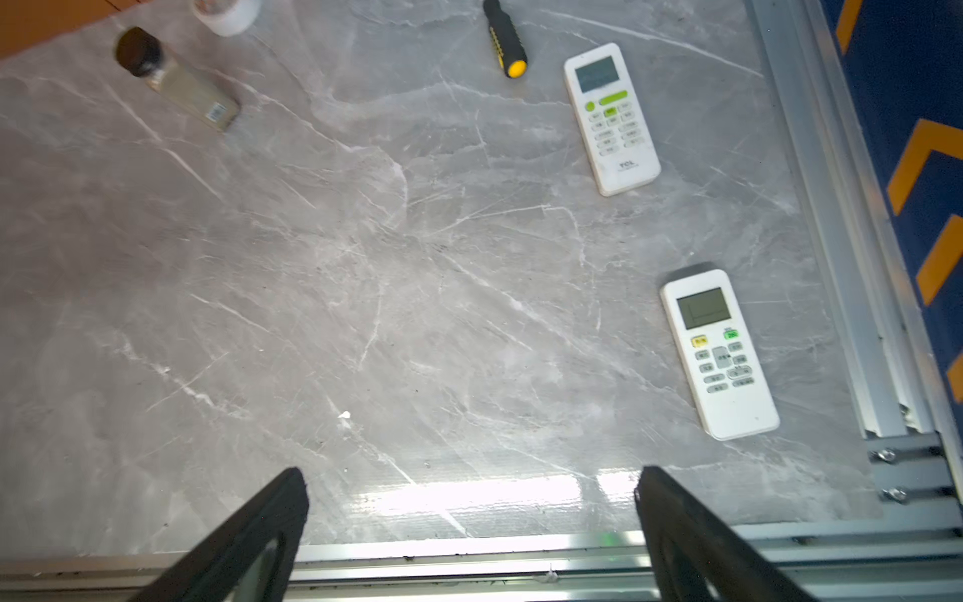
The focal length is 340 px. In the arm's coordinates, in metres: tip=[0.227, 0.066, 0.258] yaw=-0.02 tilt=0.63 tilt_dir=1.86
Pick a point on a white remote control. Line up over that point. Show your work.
White remote control: pixel (720, 360)
Spot straight below the gripper: (521, 378)
Error right in the picture ≈ 0.172 m
Error up in the picture ≈ 0.019 m
Picture right, in the arm's axes = (cos(yaw), sin(yaw)) = (cos(-0.02), sin(-0.02)) = (1.000, -0.020)
Picture up, in the arm's axes = (-sin(yaw), cos(yaw)) = (0.020, 1.000)
Move = error right × picture right + error up × picture up = 0.172 × (1.000, -0.020) + 0.019 × (0.020, 1.000) = (0.172, 0.016) m
New position = tip + move = (0.227, 0.066) + (0.172, 0.016) = (0.399, 0.082) m
Distance to move = √(0.172² + 0.016²) = 0.173 m
Lined up to begin with (within 0.02 m)? 0.173 ≥ 0.02, so no
